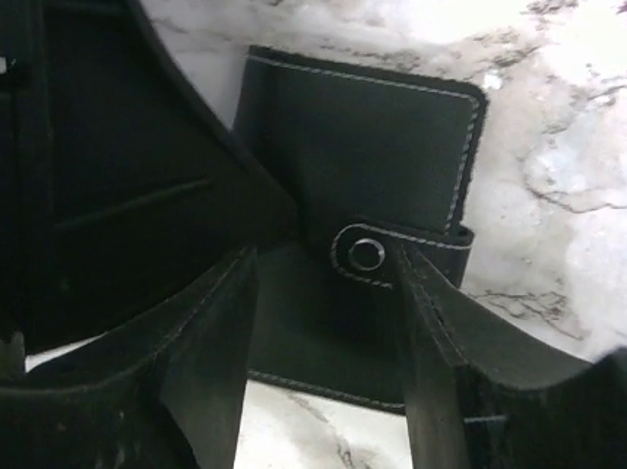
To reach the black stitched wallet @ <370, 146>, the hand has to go right.
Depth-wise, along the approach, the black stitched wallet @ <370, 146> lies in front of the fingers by 0.03 m.
